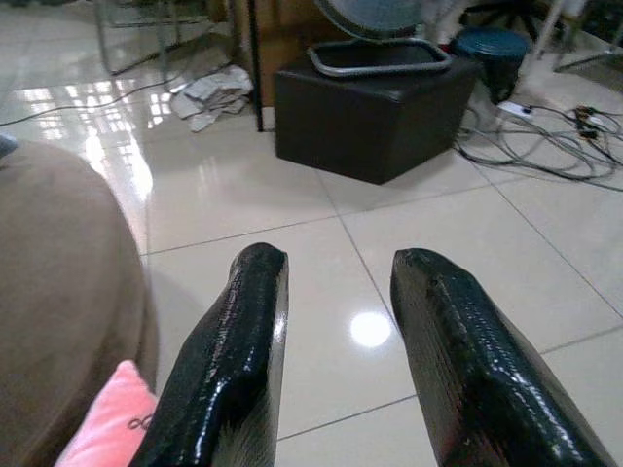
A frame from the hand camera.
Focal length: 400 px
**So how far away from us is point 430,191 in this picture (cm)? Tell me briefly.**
Close to 115.5cm.

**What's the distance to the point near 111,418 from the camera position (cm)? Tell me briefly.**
44.1cm, roughly.

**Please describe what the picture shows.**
The picture shows two dark gripper fingers above a shiny tiled floor, with a rounded brown piece of furniture and a pink item on the left, and a dark box-shaped seat, a crumpled cloth and loose cables in the background.

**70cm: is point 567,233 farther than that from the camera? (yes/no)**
yes

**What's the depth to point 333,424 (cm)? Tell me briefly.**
Close to 74.7cm.

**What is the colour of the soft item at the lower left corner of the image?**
Pink.

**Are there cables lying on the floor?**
Yes, there are cables lying on the floor.

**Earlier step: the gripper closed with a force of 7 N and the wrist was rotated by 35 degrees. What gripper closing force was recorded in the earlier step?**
The recorded gripper closing force was 7 N.

